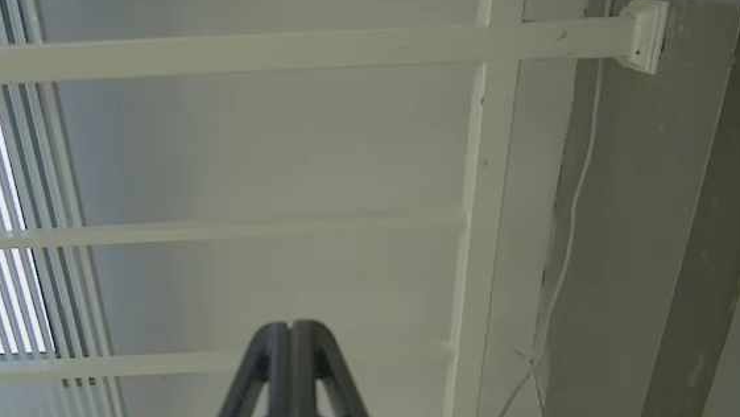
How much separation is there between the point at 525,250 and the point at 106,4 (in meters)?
0.73

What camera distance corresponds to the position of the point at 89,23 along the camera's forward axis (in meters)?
0.88

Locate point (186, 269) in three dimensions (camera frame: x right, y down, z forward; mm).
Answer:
(-299, 100, 1030)

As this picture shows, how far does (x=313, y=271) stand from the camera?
3.501 ft

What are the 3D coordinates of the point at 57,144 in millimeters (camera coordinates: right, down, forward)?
(-415, -88, 828)

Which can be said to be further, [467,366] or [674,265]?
[467,366]

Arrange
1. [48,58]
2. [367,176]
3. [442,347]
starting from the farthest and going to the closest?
[367,176] > [442,347] > [48,58]

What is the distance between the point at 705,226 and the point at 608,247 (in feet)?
0.55

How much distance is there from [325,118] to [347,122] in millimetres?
34

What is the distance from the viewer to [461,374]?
0.88 metres

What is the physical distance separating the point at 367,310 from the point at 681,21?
0.62 metres

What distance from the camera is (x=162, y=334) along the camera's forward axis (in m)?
1.07

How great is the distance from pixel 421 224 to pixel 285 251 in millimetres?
327

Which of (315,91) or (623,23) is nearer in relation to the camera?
(623,23)

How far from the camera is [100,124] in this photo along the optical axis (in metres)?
0.93

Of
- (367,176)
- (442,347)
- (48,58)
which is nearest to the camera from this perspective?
(48,58)

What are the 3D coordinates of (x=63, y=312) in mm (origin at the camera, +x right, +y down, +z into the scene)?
(-477, 160, 946)

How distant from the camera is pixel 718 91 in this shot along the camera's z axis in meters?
0.65

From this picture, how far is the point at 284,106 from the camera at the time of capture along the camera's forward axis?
965mm

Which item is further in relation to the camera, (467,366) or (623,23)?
(467,366)

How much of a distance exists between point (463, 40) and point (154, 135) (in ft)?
1.56

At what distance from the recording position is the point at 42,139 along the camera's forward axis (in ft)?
2.71

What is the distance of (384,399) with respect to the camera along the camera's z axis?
3.728ft
